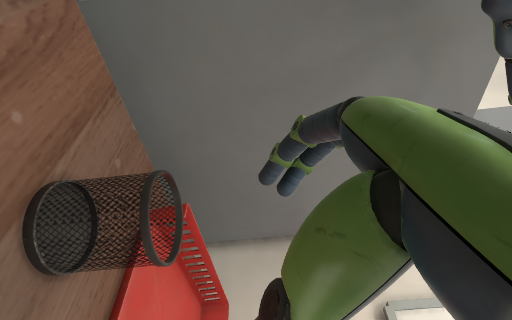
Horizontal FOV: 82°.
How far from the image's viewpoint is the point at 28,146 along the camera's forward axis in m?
0.235

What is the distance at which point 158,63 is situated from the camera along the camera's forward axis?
484mm

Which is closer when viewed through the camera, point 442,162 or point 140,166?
point 442,162

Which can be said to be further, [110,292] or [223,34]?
[223,34]

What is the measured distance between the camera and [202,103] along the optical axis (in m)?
0.535

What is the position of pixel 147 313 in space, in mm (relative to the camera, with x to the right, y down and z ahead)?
(-146, 207, 396)

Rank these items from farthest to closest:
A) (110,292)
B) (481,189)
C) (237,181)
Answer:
1. (237,181)
2. (110,292)
3. (481,189)

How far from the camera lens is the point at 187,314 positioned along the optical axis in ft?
1.815

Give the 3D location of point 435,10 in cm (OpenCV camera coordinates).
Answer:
(27.0, -22.5, 44.2)

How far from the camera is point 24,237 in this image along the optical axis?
0.219m

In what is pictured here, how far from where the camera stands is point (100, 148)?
0.334 metres

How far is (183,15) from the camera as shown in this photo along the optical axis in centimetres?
43.8

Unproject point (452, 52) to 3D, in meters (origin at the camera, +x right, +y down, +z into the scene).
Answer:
(0.324, -0.177, 0.485)

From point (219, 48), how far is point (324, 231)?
0.443m

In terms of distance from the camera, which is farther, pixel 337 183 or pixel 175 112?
pixel 337 183

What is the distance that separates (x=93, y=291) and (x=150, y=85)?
0.338 meters

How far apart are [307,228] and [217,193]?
614 mm

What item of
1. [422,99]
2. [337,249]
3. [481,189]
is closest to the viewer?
[481,189]

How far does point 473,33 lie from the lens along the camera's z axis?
46.6cm

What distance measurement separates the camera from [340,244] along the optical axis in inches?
3.11

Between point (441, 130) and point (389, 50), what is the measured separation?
0.473 m

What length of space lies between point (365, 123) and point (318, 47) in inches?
16.41

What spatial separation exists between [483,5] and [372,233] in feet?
1.403
